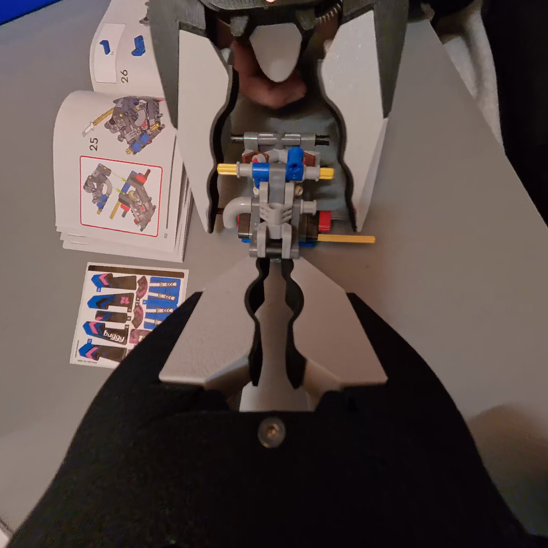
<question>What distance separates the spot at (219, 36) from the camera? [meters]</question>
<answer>0.120 m</answer>
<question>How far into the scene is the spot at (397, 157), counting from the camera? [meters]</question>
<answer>0.176 m</answer>
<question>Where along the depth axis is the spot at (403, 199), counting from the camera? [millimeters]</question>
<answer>172 mm</answer>
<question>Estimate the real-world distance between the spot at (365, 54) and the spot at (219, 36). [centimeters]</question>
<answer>7.5 cm</answer>
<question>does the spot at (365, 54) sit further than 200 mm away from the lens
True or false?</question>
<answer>false</answer>
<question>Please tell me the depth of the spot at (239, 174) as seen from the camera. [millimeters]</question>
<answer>111 mm</answer>
